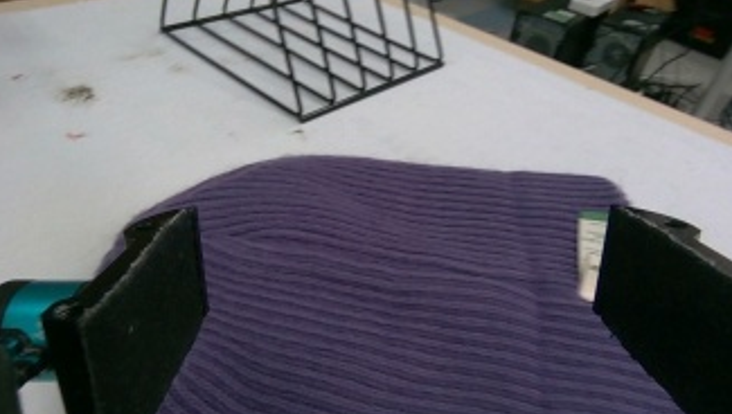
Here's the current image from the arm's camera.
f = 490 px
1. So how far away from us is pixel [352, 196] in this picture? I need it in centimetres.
24.1
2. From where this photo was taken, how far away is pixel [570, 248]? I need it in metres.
0.233
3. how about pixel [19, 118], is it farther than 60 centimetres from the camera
no
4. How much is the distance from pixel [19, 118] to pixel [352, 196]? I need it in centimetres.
23.2
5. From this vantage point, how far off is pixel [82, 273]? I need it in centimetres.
22.0
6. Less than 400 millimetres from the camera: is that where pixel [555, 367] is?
yes
